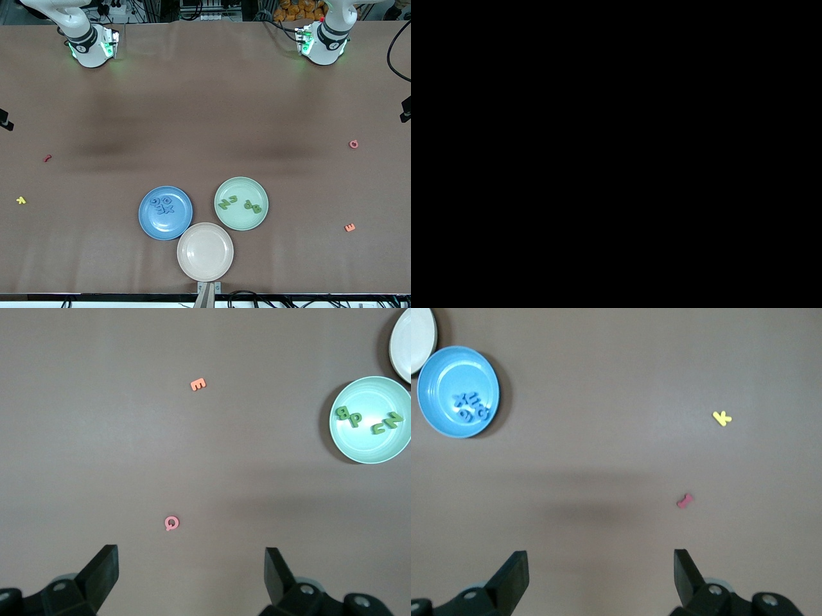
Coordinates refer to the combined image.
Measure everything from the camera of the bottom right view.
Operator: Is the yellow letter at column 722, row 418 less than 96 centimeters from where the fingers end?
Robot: yep
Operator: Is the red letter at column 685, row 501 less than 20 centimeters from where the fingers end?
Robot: nope
